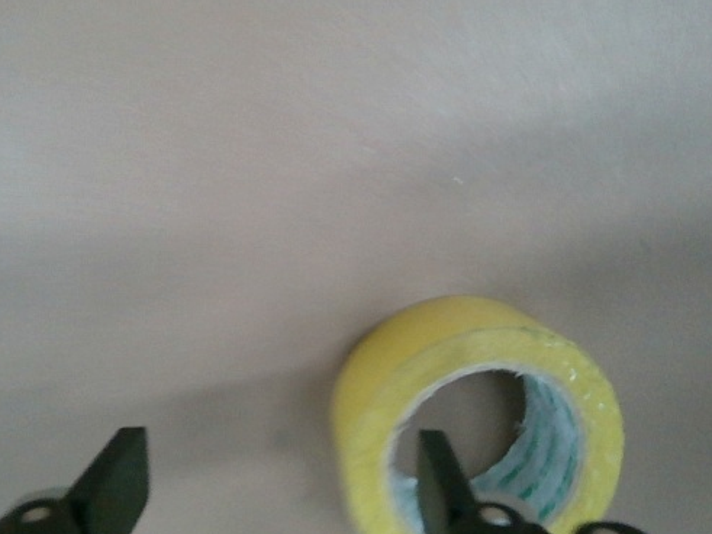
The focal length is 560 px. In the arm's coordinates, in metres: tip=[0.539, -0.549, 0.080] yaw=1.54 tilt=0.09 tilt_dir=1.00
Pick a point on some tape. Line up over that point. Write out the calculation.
Tape: at (561, 466)
Where the gripper would land: (279, 375)
Offset right in the image ≈ 0.112 m
Offset up in the image ≈ -0.031 m
Image right, in the arm's axes = (cos(yaw), sin(yaw)) = (cos(1.54), sin(1.54)) = (0.031, 1.000)
Image up, in the arm's axes = (-sin(yaw), cos(yaw)) = (-1.000, 0.031)
Move = offset right × image right + offset up × image up = 0.112 × (0.031, 1.000) + (-0.031) × (-1.000, 0.031) = (0.034, 0.111) m
Target = tip + move = (0.539, -0.549) + (0.034, 0.111) = (0.573, -0.438) m
Length of the move = √(0.034² + 0.111²) = 0.116 m
Lined up to begin with (within 0.02 m)? 0.116 ≥ 0.02, so no
